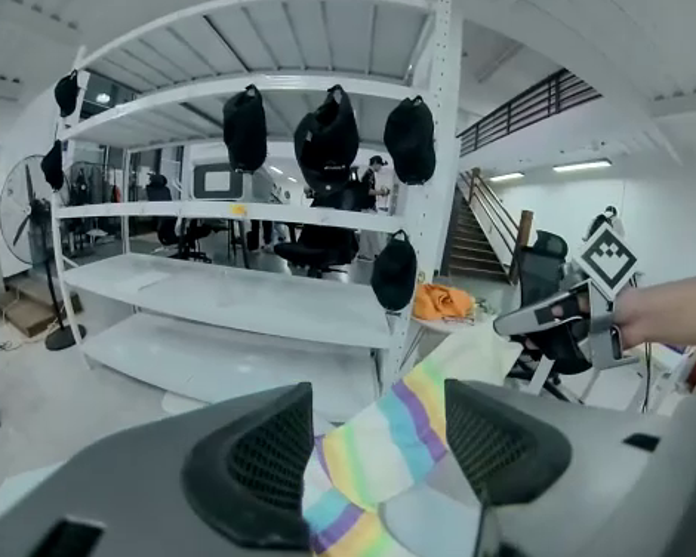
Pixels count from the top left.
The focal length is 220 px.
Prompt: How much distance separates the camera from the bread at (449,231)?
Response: not in view

Prompt: Find a white shelving rack. Give the pixel, then the depth in centimeters.
Response: (271,212), 67.9 centimetres

